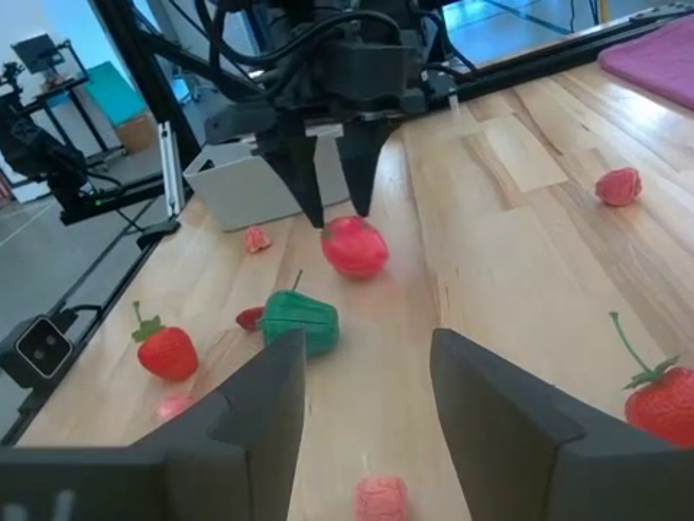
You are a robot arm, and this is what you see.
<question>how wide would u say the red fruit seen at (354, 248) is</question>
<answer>57mm</answer>
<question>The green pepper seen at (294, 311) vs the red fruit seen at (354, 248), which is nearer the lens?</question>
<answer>the green pepper</answer>
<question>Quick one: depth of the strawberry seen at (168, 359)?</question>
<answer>350mm</answer>
